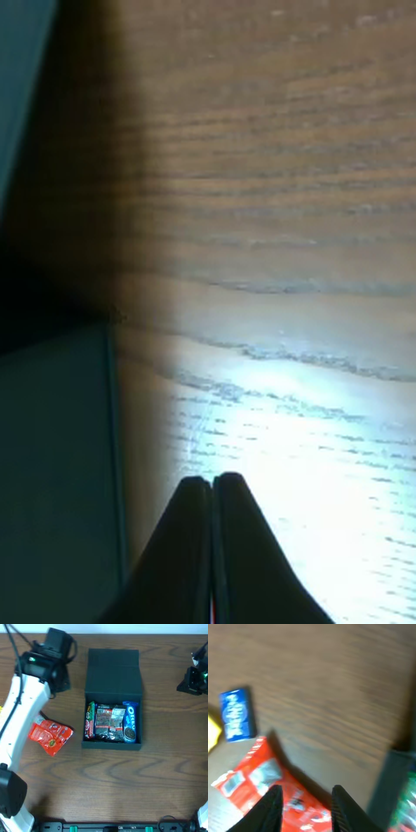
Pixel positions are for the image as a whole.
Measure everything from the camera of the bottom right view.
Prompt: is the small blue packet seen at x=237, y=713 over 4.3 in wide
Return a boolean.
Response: false

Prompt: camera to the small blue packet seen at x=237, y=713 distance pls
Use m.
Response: 0.283 m

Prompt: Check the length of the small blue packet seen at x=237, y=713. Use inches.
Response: 3.1 in

